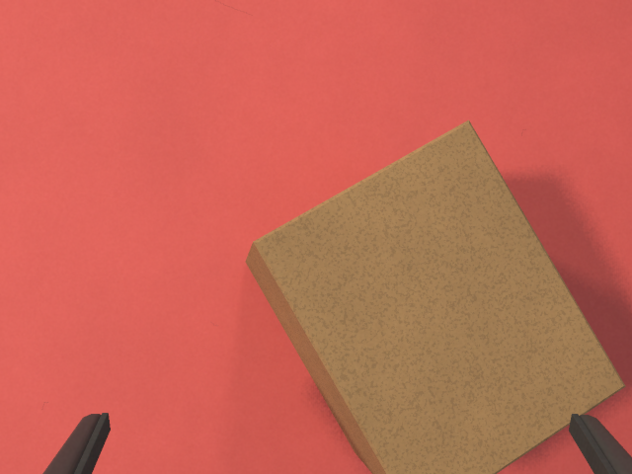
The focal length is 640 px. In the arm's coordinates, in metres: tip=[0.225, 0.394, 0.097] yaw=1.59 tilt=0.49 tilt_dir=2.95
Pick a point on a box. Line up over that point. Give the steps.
Box: at (434, 315)
Where the gripper would land: (299, 376)
Offset right in the picture ≈ 0.026 m
Offset up in the picture ≈ 0.024 m
Picture right, in the arm's axes = (cos(yaw), sin(yaw)) = (cos(1.59), sin(1.59)) = (-0.019, 1.000)
Picture up, in the arm's axes = (-sin(yaw), cos(yaw)) = (-1.000, -0.019)
Move = offset right * picture right + offset up * picture up = 0.026 * (-0.019, 1.000) + 0.024 * (-1.000, -0.019) = (-0.024, 0.026) m
Target = tip + move = (0.225, 0.394) + (-0.024, 0.026) = (0.201, 0.420) m
Distance to move = sqrt((-0.024)^2 + 0.026^2) = 0.035 m
Lined up before the move (within 0.02 m)? 0.035 >= 0.02, so no
